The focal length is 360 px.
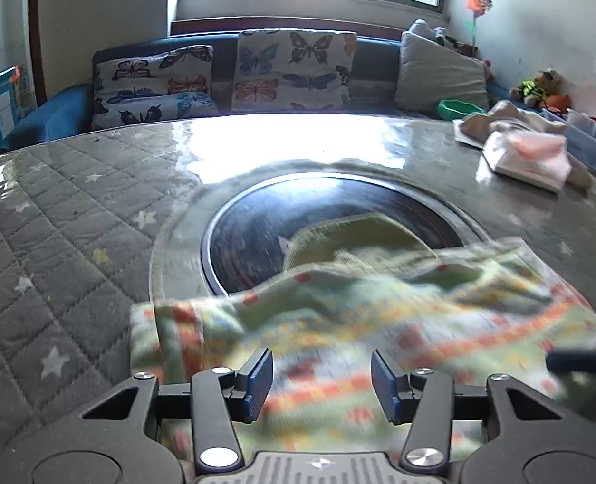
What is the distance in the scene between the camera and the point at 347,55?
66.63 inches

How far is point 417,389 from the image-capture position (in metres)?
0.097

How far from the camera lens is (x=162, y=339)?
176 millimetres

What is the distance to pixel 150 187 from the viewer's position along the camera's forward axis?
36.1cm

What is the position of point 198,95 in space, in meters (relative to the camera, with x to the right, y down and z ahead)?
(-0.489, -0.715, 1.569)

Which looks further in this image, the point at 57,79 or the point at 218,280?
the point at 57,79

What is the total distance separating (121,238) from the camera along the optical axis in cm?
29.0

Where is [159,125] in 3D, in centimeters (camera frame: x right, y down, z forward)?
(-22.6, -19.2, 52.3)

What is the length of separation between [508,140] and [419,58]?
165.1 cm

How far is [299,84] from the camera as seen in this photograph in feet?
5.497

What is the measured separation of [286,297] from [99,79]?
6.030 feet

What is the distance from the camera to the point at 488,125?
557 millimetres

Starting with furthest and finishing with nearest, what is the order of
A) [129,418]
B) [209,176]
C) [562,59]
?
[562,59] > [209,176] > [129,418]

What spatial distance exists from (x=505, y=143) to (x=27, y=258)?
1.988ft

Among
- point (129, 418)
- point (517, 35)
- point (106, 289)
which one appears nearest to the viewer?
point (129, 418)

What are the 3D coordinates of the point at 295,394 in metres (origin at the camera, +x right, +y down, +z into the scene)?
(-0.002, 0.075, 0.164)

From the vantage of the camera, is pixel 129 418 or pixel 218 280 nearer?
pixel 129 418

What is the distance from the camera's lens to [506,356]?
0.595ft

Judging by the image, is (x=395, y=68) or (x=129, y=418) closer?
(x=129, y=418)

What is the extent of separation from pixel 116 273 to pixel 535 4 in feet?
8.394

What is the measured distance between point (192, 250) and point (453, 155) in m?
0.403

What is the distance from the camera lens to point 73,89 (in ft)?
4.621

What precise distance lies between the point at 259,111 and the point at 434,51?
1106 mm
